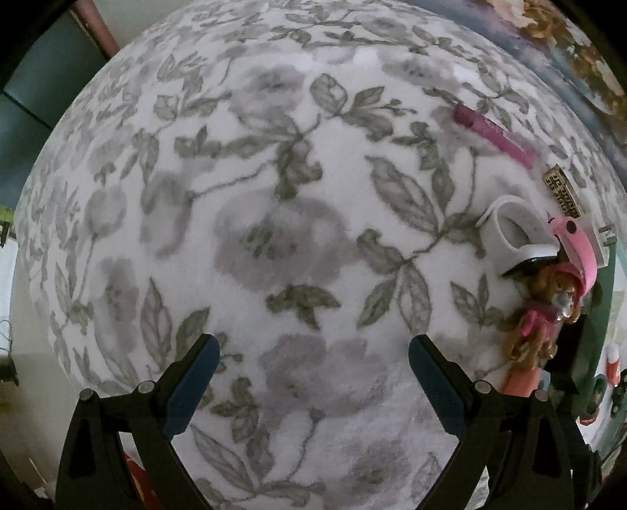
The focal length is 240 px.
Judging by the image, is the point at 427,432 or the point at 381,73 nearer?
the point at 427,432

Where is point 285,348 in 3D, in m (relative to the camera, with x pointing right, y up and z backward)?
(-0.014, -0.041, -0.119)

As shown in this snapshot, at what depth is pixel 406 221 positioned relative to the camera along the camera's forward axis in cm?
12.5

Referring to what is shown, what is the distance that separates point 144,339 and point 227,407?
0.07 meters

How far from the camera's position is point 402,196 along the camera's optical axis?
0.417 ft

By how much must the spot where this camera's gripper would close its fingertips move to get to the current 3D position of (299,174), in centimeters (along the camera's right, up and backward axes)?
(-0.7, 9.0, -0.1)

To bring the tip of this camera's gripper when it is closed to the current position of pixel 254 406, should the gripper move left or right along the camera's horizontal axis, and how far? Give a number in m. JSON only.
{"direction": "left", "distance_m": 0.032}

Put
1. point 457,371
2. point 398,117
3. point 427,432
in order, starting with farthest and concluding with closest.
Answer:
point 398,117
point 427,432
point 457,371

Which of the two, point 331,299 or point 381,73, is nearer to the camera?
point 331,299

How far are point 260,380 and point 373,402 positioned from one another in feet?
0.20

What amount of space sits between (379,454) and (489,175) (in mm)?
195

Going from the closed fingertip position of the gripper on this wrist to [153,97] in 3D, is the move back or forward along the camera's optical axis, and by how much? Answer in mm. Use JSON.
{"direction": "forward", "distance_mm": 24}

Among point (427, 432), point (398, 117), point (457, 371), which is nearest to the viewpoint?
point (457, 371)

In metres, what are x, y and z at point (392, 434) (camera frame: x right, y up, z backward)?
(0.045, -0.094, -0.108)

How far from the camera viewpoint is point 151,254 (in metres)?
0.13

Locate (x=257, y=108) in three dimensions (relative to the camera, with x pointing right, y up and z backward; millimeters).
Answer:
(-40, 115, -141)

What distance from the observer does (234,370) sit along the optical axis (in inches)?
4.66

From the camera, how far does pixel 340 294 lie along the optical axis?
0.12 metres

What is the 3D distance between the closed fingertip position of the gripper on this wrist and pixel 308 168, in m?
0.09

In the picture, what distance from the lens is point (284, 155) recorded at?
0.439 feet

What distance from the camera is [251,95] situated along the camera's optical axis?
0.14 meters

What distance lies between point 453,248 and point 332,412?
0.373 feet

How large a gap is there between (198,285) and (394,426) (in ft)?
0.45

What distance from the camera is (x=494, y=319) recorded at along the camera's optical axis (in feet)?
0.38

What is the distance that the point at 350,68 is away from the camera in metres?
0.14

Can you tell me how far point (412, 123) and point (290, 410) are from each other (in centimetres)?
19.6
